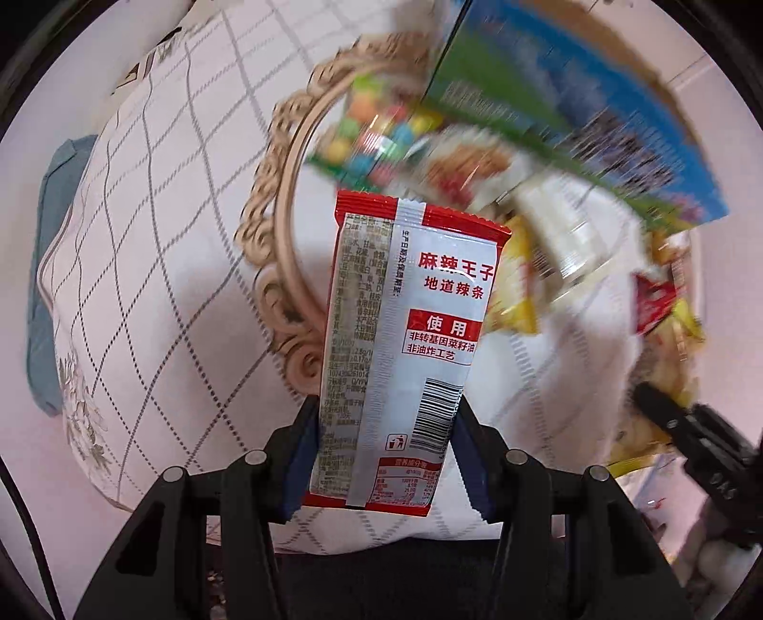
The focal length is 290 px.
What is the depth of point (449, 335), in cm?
8.8
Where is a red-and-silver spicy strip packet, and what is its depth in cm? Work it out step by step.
Position in the image: (405, 342)
Edges: (323, 347), (470, 366)
Span in pixels = √((470 − 323)² + (366 − 347)²) = 148 px
Actual span ≈ 4.7 cm
Distance = focal length × actual span / span in pixels = 290 × 4.7 / 148 = 9.2 cm
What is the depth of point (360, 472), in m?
0.098
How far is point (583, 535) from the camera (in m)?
0.042
